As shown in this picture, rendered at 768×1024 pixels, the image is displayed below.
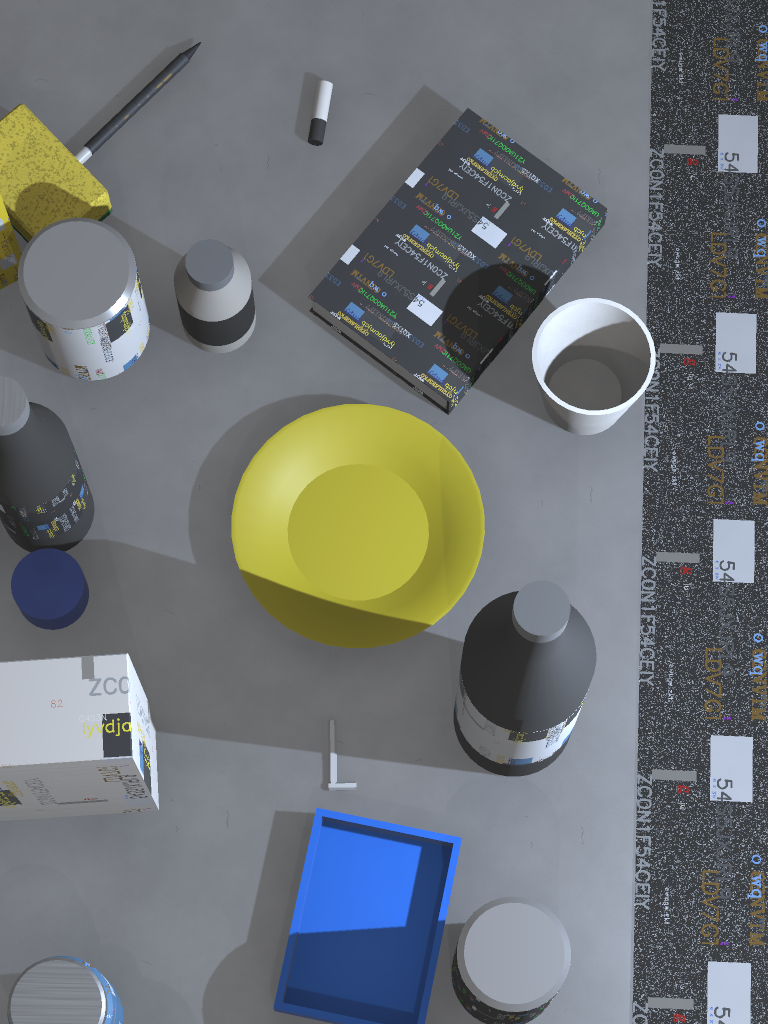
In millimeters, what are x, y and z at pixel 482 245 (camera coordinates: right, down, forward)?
(65, -175, 1734)

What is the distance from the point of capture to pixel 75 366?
1707mm

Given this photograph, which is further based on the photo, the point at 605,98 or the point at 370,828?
the point at 605,98

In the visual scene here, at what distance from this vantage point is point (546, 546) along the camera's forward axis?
170.8cm

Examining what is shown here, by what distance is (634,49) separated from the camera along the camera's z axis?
180.2cm

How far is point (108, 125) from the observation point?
5.828 ft

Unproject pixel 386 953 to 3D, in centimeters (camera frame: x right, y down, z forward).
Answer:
(0.2, 27.4, 163.5)

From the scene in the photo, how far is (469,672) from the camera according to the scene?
1.492 meters

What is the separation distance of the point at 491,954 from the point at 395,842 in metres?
0.154

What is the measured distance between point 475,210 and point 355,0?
18.6 centimetres

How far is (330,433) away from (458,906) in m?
0.315

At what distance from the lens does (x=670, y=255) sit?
95.35 inches

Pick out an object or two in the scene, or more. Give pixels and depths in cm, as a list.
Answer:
- plate (358,526): 170.7 cm
- book (457,260): 173.1 cm

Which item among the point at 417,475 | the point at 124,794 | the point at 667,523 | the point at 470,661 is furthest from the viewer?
the point at 667,523

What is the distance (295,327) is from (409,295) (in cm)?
8.1

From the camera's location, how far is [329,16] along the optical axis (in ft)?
5.931

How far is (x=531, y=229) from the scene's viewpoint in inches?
68.37

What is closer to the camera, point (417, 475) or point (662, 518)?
point (417, 475)
